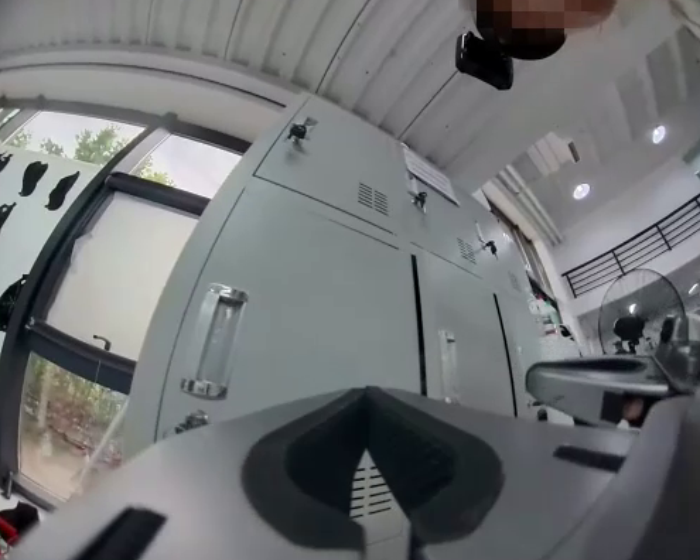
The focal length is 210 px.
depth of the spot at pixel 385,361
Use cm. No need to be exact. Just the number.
25
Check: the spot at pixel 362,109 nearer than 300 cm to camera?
yes
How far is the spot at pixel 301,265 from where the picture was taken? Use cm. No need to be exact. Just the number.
26
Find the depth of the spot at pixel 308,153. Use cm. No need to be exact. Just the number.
36
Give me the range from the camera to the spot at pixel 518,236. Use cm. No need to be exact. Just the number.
474
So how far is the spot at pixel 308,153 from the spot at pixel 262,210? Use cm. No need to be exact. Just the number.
18
